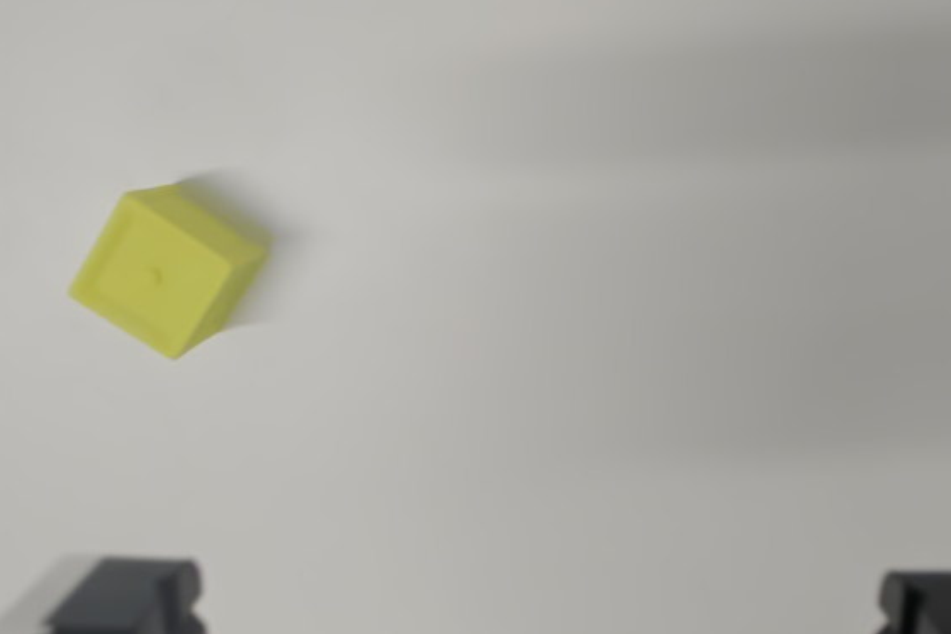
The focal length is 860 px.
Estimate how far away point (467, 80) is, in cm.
41.1
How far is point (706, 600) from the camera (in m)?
0.485
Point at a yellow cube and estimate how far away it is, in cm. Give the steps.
Position in the image: (168, 272)
Edges: (107, 222), (240, 304)
Apparent size = √((240 - 107)² + (304 - 222)²) = 156 px
True size ≈ 7.3 cm
Depth = focal length × true size / apparent size = 860 × 7.3 / 156 = 40.2 cm
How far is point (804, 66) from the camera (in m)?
0.412
